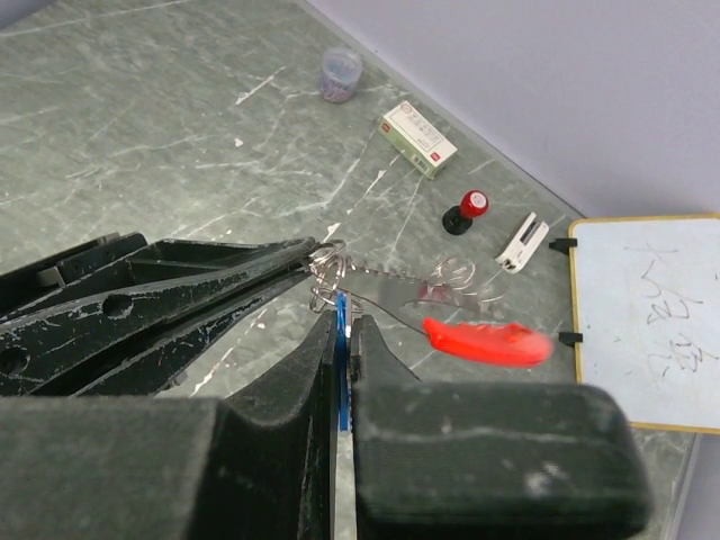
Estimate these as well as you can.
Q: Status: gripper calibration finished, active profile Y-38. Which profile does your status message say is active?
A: The active profile is Y-38.
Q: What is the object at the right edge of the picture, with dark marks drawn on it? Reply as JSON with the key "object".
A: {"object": "whiteboard"}
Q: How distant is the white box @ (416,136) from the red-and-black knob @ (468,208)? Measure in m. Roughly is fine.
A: 0.14
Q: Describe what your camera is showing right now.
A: Your black gripper is over a grey marbled surface, near tangled wire and a red-handled item, with a small box, a red-and-black stamp-like object, a plastic cup and a whiteboard with writing on it farther off.
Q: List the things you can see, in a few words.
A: Black gripper, wire coils, red-handled tool, small box, stamp, plastic cup, whiteboard
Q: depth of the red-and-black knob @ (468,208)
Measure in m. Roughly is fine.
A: 0.60
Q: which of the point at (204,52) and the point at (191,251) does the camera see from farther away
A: point at (204,52)
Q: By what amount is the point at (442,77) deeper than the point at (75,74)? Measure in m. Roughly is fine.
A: 0.12
